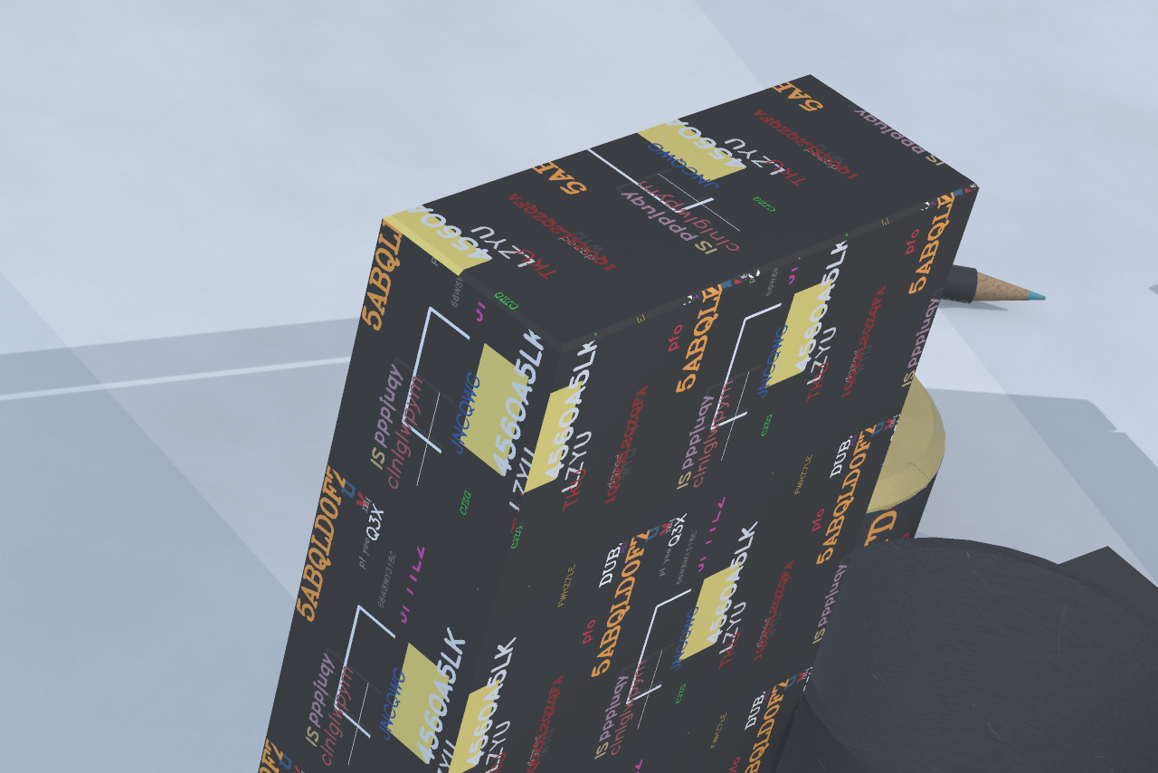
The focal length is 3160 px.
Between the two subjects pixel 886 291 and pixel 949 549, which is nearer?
pixel 886 291

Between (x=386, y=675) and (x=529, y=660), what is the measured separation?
2.2cm

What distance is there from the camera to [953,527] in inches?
29.76

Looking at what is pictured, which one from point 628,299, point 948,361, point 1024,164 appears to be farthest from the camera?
point 1024,164

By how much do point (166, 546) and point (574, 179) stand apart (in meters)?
0.244

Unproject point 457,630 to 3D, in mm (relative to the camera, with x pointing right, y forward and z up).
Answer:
(-18, 461, -36)

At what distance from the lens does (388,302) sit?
1.480 feet

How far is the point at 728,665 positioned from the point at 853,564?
0.070 m

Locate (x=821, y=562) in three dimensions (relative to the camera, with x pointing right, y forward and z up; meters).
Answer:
(0.041, 0.528, -0.029)

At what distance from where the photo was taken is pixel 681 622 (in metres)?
0.502

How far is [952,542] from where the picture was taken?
0.599 meters

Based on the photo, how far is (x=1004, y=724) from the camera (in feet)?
2.013

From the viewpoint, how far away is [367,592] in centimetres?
47.3

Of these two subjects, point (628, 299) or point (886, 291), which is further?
point (886, 291)

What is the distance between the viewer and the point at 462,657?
462mm

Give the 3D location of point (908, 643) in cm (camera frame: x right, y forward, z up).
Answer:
(6.3, 60.6, -4.9)

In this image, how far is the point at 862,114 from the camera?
0.502 meters

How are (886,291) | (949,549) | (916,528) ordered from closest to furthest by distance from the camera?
(886,291)
(949,549)
(916,528)

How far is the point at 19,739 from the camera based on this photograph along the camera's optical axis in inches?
24.59

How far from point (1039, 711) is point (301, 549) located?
174 mm

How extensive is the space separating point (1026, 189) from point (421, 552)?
0.471 meters

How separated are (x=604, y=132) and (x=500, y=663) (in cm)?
42.3
